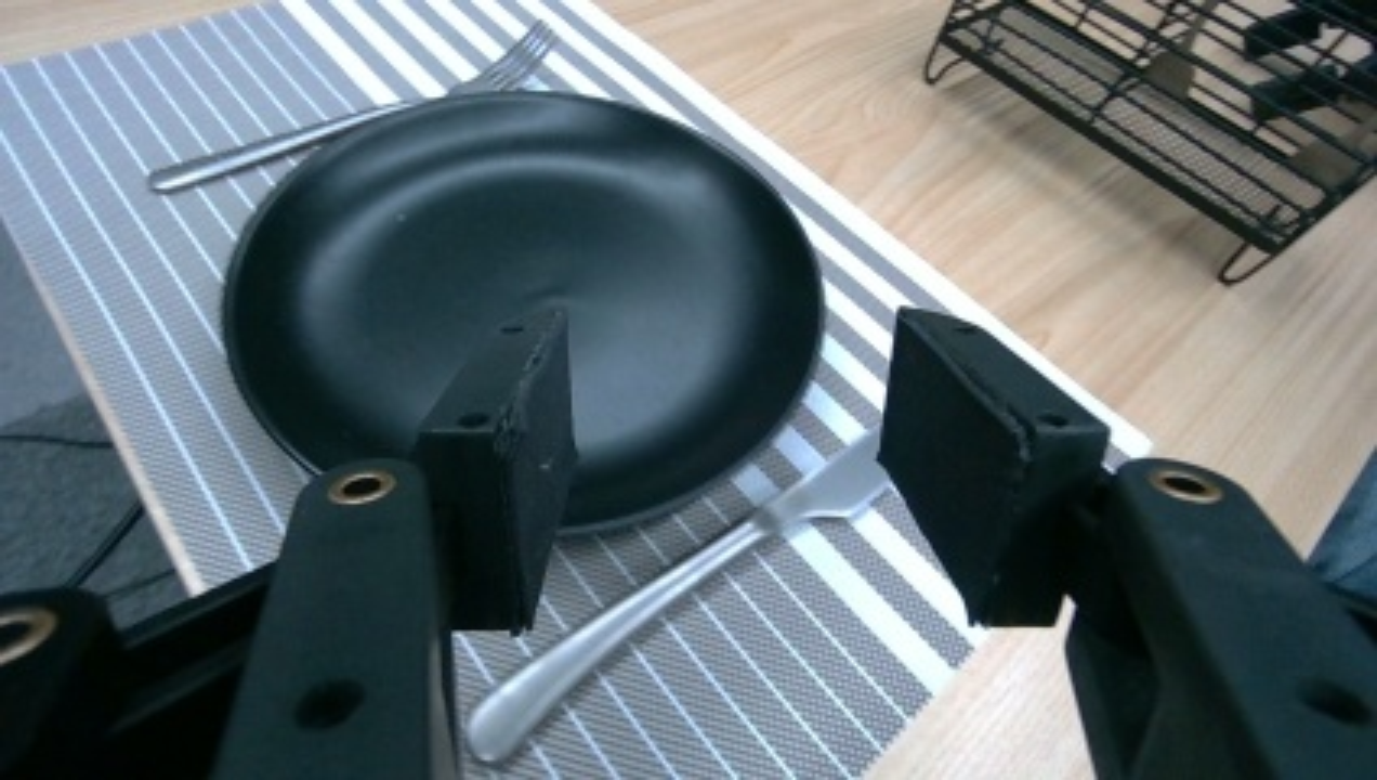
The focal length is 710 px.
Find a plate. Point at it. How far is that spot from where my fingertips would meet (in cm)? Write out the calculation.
Where the fingertips would meet: at (719, 359), depth ≈ 10.8 cm
Plate: at (505, 206), depth ≈ 30.0 cm
Forward = object depth − fingertip depth = 30.0 − 10.8 = 19.2 cm
Right of the fingertips ≈ -8.3 cm
Down from the fingertips ≈ -7.4 cm
Straight-line distance = √(forward² + right² + down²) = √(19.2² + (-8.3)² + (-7.4)²) = 22.2 cm
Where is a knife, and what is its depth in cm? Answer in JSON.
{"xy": [842, 485], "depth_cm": 25.0}
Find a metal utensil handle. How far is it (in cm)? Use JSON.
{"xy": [505, 719], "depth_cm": 19.4}
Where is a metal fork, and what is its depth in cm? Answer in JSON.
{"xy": [505, 73], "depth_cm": 36.7}
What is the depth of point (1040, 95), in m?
0.366
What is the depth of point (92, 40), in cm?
34.2
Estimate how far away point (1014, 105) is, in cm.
41.5
